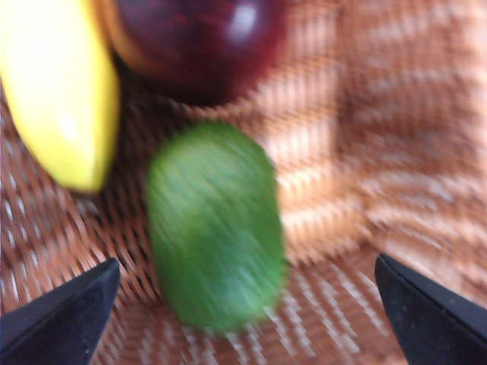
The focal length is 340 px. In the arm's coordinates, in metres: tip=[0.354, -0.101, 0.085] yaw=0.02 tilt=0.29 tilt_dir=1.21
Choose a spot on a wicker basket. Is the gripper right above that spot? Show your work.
Wicker basket: at (342, 152)
Going straight down, the gripper lands at: (252, 265)
Gap right in the image ≈ 0.055 m
Gap up in the image ≈ 0.040 m
Image right, in the arm's axes = (cos(yaw), sin(yaw)) = (cos(0.02), sin(0.02)) = (1.000, 0.020)
Image up, in the arm's axes = (-sin(yaw), cos(yaw)) = (-0.020, 1.000)
Move = gap right × image right + gap up × image up = 0.055 × (1.000, 0.020) + 0.040 × (-0.020, 1.000) = (0.054, 0.041) m
Target = tip + move = (0.354, -0.101) + (0.054, 0.041) = (0.408, -0.060) m
Distance to move = √(0.054² + 0.041²) = 0.068 m
Lined up (within 0.02 m)? 0.068 ≥ 0.02, so no
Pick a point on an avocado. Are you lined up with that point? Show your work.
Avocado: at (214, 229)
Going straight down, the gripper lands at: (252, 265)
Gap right in the image ≈ -0.014 m
Gap up in the image ≈ 0.014 m
Image right, in the arm's axes = (cos(yaw), sin(yaw)) = (cos(0.02), sin(0.02)) = (1.000, 0.020)
Image up, in the arm's axes = (-sin(yaw), cos(yaw)) = (-0.020, 1.000)
Move = gap right × image right + gap up × image up = -0.014 × (1.000, 0.020) + 0.014 × (-0.020, 1.000) = (-0.014, 0.014) m
Target = tip + move = (0.354, -0.101) + (-0.014, 0.014) = (0.340, -0.087) m
Distance to move = √((-0.014)² + 0.014²) = 0.01980 m
Lined up (within 0.02 m)? 0.01980 < 0.02, so yes
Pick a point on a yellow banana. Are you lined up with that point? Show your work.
Yellow banana: at (62, 99)
Going straight down, the gripper lands at: (252, 265)
Gap right in the image ≈ -0.065 m
Gap up in the image ≈ 0.059 m
Image right, in the arm's axes = (cos(yaw), sin(yaw)) = (cos(0.02), sin(0.02)) = (1.000, 0.020)
Image up, in the arm's axes = (-sin(yaw), cos(yaw)) = (-0.020, 1.000)
Move = gap right × image right + gap up × image up = -0.065 × (1.000, 0.020) + 0.059 × (-0.020, 1.000) = (-0.066, 0.058) m
Target = tip + move = (0.354, -0.101) + (-0.066, 0.058) = (0.288, -0.043) m
Distance to move = √((-0.066)² + 0.058²) = 0.088 m
Lined up (within 0.02 m)? 0.088 ≥ 0.02, so no
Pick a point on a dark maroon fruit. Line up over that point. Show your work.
Dark maroon fruit: at (198, 39)
Going straight down, the gripper lands at: (252, 265)
Gap right in the image ≈ -0.017 m
Gap up in the image ≈ 0.075 m
Image right, in the arm's axes = (cos(yaw), sin(yaw)) = (cos(0.02), sin(0.02)) = (1.000, 0.020)
Image up, in the arm's axes = (-sin(yaw), cos(yaw)) = (-0.020, 1.000)
Move = gap right × image right + gap up × image up = -0.017 × (1.000, 0.020) + 0.075 × (-0.020, 1.000) = (-0.019, 0.075) m
Target = tip + move = (0.354, -0.101) + (-0.019, 0.075) = (0.335, -0.026) m
Distance to move = √((-0.019)² + 0.075²) = 0.077 m
Lined up to begin with (within 0.02 m)? 0.077 ≥ 0.02, so no
